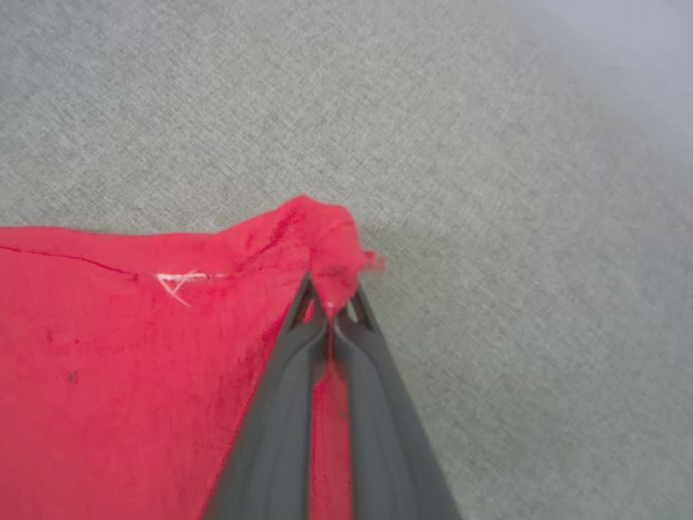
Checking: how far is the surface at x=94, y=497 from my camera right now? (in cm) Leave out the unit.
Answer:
11.8
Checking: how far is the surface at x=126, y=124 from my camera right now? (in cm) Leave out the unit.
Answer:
14.2
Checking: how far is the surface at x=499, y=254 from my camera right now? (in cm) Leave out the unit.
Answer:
16.7
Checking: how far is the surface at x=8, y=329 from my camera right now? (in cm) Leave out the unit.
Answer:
12.1
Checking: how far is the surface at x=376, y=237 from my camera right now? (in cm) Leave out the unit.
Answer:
15.5
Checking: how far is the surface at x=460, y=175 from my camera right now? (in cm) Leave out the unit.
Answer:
16.9
